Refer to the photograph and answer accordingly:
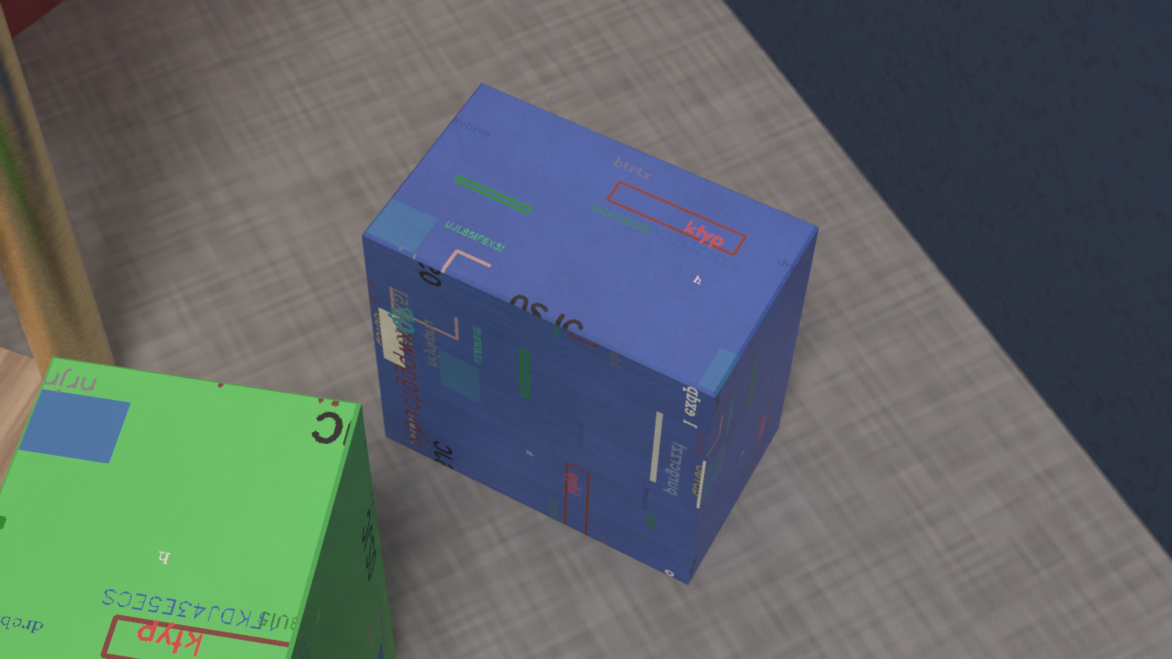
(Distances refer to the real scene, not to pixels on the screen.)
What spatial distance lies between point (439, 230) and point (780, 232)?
0.261 ft

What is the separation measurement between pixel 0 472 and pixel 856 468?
0.226 m

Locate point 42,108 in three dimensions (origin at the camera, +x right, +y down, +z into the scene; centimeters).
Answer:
(-16.5, -6.7, 57.6)

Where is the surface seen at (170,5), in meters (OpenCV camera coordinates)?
(-0.132, -0.103, 0.603)

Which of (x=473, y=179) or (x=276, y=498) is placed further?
(x=473, y=179)

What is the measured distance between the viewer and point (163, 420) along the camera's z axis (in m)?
0.370

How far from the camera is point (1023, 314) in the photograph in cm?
73.4

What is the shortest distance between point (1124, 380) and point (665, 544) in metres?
0.277

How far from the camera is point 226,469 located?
1.193ft

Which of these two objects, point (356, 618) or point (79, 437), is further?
point (356, 618)

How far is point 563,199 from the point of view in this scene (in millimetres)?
445

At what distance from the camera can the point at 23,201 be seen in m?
0.438

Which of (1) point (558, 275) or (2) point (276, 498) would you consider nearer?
(2) point (276, 498)

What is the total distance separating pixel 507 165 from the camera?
1.479ft

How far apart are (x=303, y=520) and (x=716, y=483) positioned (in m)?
0.135

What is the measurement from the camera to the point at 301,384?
0.521 metres

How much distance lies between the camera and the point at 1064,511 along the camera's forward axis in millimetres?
503
